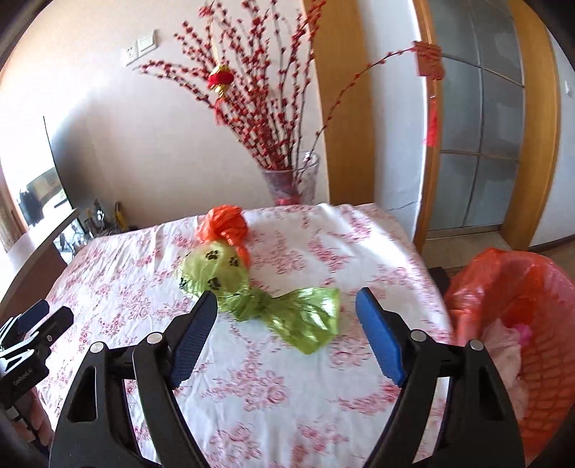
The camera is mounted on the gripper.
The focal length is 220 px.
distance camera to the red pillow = Can't see any red pillow.
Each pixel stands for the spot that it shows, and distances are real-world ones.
line length point x=197, y=151 to point x=343, y=224 = 64.6 centimeters.
table in view = Yes.
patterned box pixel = No patterned box in view.
dist the vase located at x=293, y=179 to point x=286, y=130 = 10.2 centimeters.
